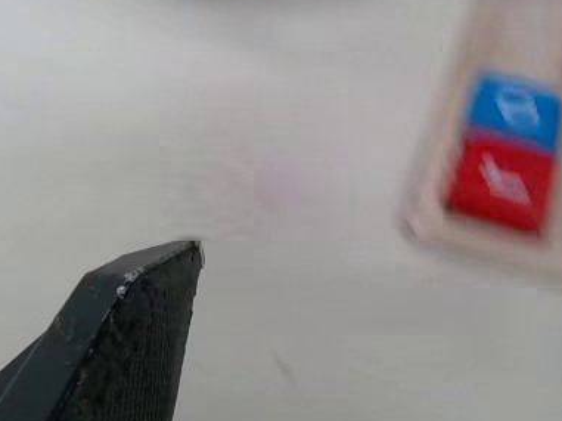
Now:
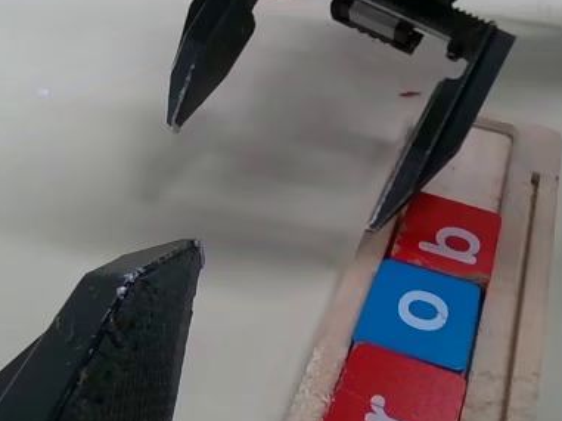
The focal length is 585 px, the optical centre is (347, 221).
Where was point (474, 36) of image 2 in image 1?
moved
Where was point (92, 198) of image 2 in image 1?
[251, 34]
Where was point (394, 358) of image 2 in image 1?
[504, 156]
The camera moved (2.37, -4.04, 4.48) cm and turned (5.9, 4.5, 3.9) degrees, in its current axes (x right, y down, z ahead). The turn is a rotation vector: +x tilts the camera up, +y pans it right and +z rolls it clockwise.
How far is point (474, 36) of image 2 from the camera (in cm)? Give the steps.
Match in image 1: it moved, so can't triangulate
Estimated depth ≈ 19.1 cm
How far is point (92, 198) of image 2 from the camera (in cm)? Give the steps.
Match in image 1: (251, 34)
Lens distortion: small
Corrected for the turn = (251, 34) rotated by (-5.9, -4.5, -3.9) degrees = (196, 104)
Parallax in x = 196 - 92 = 104 px
Pixels from centre = 196 - 347 = -151 px
Depth = (focal length × move right - pixels from centre × move ahead) / parallax = (585 × 2.37 - (-151) × 4.48) / 104 = (1386.45 - (-676.48)) / 104 = 2062.93 / 104 = 19.8 cm
